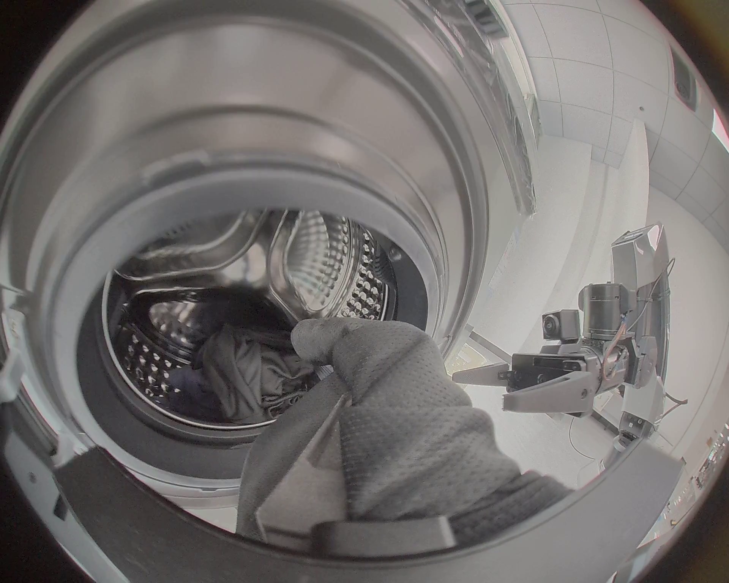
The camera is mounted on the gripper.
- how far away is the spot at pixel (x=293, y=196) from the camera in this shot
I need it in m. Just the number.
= 0.07
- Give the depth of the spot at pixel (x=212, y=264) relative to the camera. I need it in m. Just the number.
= 0.28
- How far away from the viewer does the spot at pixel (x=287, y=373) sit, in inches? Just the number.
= 10
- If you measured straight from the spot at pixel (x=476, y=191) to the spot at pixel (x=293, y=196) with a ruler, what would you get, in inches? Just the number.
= 6
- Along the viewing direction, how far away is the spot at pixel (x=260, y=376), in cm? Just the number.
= 24
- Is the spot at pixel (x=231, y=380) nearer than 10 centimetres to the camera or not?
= Nope
